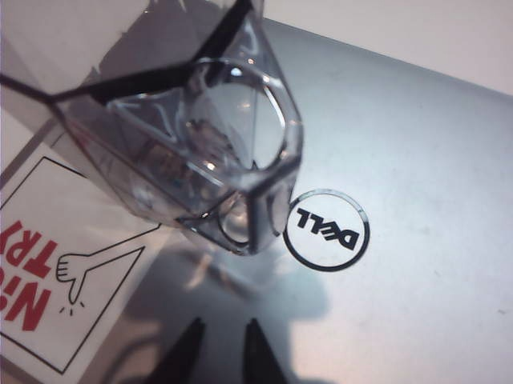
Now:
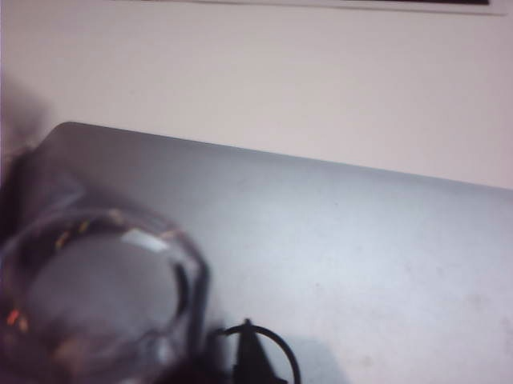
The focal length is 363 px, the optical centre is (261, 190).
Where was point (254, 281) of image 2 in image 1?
[338, 159]
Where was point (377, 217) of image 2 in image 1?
[455, 123]
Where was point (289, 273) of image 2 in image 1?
[369, 157]
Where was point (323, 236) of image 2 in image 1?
[403, 132]
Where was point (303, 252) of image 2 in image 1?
[383, 142]
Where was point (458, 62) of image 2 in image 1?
out of view
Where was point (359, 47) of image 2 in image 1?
out of view
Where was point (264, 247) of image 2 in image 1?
[348, 133]
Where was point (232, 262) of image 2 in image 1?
[320, 140]
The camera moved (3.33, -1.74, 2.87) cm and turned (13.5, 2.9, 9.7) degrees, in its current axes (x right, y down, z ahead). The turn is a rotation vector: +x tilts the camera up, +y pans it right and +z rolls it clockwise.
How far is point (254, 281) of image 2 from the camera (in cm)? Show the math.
In image 1: (338, 159)
Lens distortion: small
Corrected for the turn = (338, 159) rotated by (-13.5, -2.9, -9.7) degrees = (320, 234)
Parallax in x = 320 - 254 = 66 px
Pixels from centre = 320 - 261 = 59 px
Depth = (focal length * move right - pixels from centre * move ahead) / parallax = (363 * 3.33 - 59 * 2.87) / 66 = (1208.79 - 169.33) / 66 = 1039.46 / 66 = 15.7 cm
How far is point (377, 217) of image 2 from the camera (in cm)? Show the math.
In image 1: (455, 123)
Lens distortion: small
Corrected for the turn = (455, 123) rotated by (-13.5, -2.9, -9.7) degrees = (421, 181)
Parallax in x = 421 - 377 = 44 px
Pixels from centre = 421 - 261 = 160 px
Depth = (focal length * move right - pixels from centre * move ahead) / parallax = (363 * 3.33 - 160 * 2.87) / 44 = (1208.79 - 459.2) / 44 = 749.59 / 44 = 17.0 cm
